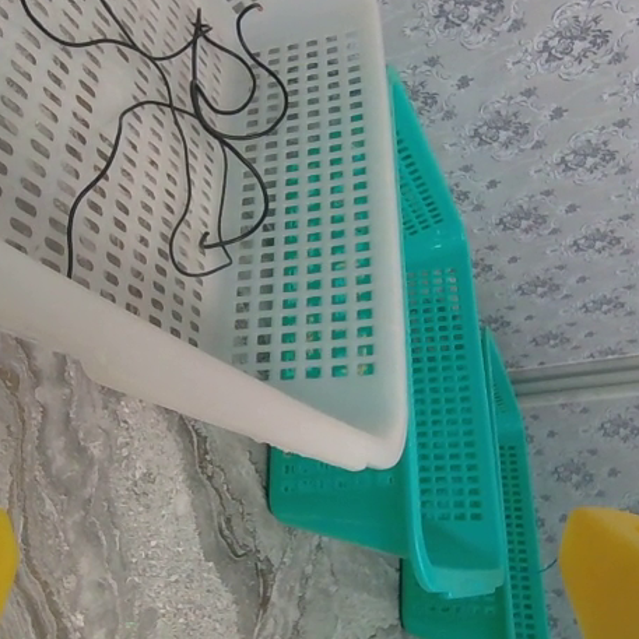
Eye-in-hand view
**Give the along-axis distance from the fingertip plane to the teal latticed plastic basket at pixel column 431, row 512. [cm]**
30.3 cm ahead.

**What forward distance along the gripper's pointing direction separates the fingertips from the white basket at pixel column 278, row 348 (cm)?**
About 19.9 cm.

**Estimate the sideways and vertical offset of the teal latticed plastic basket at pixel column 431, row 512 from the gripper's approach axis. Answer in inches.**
It's 5.2 in right and 11.1 in down.

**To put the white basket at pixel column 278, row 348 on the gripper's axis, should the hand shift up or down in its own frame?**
It's down.

